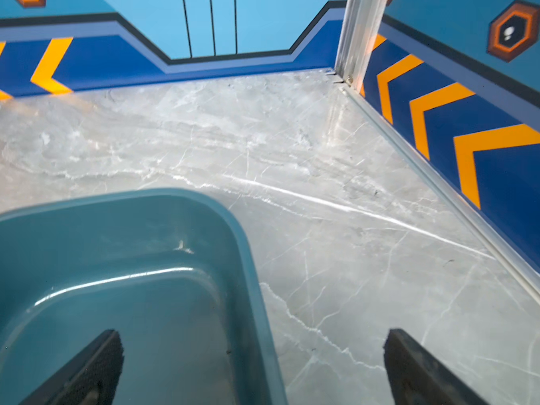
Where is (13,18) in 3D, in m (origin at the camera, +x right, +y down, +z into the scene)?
(-0.328, -0.219, 0.311)

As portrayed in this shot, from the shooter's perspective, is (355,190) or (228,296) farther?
(355,190)

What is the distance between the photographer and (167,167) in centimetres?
26.5

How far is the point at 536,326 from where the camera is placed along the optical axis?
19.0cm

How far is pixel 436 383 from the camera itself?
0.243 ft

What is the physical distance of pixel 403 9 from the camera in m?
0.367

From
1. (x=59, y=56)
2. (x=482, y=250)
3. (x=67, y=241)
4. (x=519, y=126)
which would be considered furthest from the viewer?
(x=59, y=56)

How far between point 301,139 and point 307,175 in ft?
0.188

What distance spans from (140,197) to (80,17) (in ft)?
1.111

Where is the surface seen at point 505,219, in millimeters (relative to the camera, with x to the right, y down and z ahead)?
(239, 16, 293)

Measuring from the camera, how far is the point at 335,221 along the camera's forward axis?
0.234 metres

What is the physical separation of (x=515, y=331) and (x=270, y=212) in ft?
0.580

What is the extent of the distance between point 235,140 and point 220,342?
19.8cm

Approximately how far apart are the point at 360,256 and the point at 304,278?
0.158 feet

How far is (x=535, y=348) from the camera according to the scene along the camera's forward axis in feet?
0.593

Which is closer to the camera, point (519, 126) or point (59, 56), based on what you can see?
point (519, 126)

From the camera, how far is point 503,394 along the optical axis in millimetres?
164

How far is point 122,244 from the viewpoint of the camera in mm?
170

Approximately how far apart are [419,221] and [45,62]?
19.70 inches

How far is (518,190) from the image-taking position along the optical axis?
0.277 m

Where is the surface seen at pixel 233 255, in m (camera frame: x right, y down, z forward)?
(-0.020, 0.026, 0.141)

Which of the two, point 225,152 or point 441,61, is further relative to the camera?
point 441,61

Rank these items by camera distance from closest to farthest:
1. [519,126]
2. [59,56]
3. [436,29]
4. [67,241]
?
1. [67,241]
2. [519,126]
3. [436,29]
4. [59,56]
